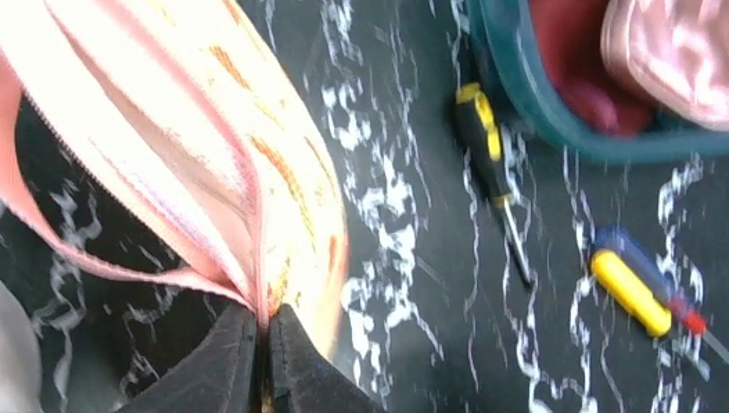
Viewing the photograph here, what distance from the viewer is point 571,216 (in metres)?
0.496

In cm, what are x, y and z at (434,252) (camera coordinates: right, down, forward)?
(4.8, 3.4, 44.2)

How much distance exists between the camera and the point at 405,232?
17.06 inches

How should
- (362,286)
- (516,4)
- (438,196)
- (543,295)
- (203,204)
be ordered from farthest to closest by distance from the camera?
1. (543,295)
2. (438,196)
3. (362,286)
4. (516,4)
5. (203,204)

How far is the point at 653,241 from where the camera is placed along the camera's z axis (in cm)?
53.0

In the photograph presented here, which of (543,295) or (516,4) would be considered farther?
(543,295)

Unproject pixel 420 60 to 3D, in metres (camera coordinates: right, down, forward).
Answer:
(0.038, -0.104, 0.447)

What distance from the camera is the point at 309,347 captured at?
108mm

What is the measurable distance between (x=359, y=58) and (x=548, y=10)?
0.133 metres

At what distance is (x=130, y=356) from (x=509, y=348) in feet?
0.906

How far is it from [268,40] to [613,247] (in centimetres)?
30.8

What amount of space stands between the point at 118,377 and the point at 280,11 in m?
0.260

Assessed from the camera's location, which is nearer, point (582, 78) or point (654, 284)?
point (582, 78)

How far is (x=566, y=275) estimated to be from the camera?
19.29 inches

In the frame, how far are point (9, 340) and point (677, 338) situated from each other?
507 millimetres

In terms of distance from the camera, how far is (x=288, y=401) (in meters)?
0.082

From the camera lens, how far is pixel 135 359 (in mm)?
349

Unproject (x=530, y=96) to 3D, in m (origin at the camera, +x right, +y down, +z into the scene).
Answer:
(0.097, -0.066, 0.383)

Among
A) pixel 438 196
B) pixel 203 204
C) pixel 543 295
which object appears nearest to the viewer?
pixel 203 204

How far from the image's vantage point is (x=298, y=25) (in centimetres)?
40.9

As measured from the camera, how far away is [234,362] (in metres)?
0.098

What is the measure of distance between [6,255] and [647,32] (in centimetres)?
43.6

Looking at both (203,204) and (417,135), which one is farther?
(417,135)
